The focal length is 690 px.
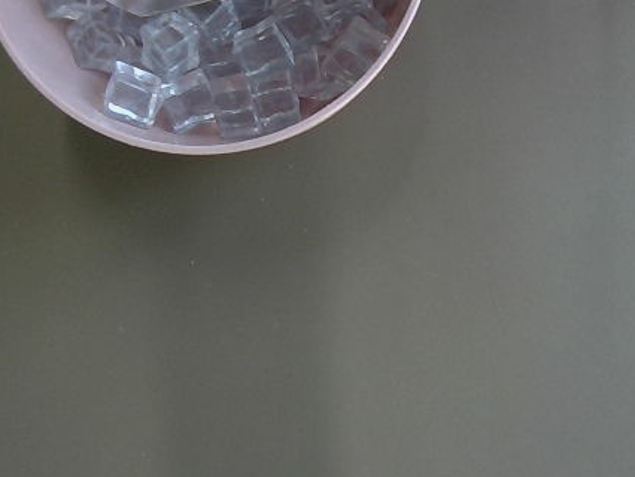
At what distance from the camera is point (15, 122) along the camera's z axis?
403mm

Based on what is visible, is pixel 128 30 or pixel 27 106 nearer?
pixel 128 30

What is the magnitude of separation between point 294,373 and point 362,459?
6.0cm

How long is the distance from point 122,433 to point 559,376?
0.788 ft

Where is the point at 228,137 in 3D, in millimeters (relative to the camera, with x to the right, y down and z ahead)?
(-43, -49, 337)

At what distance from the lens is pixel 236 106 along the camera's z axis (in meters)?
0.34

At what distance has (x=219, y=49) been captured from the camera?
0.33 m

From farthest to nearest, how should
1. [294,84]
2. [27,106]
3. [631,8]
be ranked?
[27,106], [631,8], [294,84]

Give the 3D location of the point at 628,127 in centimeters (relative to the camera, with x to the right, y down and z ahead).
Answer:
(16.9, -6.0, 36.1)

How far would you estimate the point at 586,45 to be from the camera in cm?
36.4

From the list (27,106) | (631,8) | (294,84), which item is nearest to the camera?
(294,84)

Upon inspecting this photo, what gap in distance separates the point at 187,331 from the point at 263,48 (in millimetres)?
160

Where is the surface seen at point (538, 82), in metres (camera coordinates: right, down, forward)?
(0.121, -0.085, 0.367)

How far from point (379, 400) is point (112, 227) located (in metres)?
0.18

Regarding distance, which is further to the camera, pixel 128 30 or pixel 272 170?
pixel 272 170

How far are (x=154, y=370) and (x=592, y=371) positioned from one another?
9.39 inches

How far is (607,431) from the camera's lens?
14.16 inches

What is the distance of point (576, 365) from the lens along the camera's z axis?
0.36 metres

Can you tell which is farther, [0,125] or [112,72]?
[0,125]

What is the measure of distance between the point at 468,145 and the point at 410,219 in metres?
0.05

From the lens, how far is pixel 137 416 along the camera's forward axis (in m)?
0.39

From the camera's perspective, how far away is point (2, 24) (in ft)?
1.00

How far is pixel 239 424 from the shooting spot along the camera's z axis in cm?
38.5
